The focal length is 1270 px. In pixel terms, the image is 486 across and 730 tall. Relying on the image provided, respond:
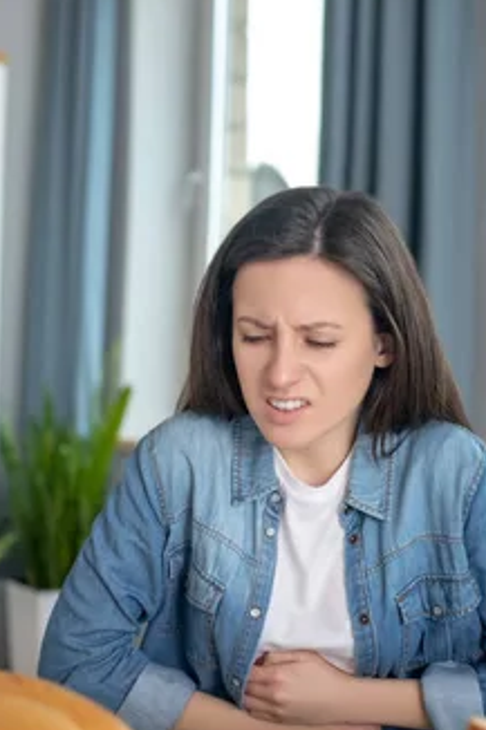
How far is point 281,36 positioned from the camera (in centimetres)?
388

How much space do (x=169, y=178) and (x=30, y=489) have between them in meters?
1.18

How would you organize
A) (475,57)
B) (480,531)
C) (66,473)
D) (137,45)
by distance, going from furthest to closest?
(137,45), (66,473), (475,57), (480,531)

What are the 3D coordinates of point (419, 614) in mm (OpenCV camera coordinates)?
(195, 275, 1378)

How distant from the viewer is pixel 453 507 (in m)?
1.38

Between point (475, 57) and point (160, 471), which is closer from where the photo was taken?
point (160, 471)

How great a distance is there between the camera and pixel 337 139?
2837mm

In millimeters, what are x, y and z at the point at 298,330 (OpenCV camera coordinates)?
(58, -36, 1317)

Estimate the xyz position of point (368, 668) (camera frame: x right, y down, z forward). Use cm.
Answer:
(14, 33, 138)

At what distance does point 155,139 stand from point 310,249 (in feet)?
9.30

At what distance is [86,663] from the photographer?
1.34 metres

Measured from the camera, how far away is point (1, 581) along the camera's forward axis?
4.08 meters

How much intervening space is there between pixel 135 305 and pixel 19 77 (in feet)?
2.77

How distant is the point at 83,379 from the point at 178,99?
98 centimetres

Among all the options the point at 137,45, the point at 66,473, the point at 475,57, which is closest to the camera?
the point at 475,57

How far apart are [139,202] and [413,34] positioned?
1.54 m

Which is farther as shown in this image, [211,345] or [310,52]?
[310,52]

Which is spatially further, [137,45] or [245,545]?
[137,45]

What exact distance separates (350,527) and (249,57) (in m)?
2.88

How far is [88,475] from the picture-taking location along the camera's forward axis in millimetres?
3411

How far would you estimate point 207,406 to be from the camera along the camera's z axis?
59.0 inches

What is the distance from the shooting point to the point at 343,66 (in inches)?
112

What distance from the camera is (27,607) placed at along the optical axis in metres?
3.54
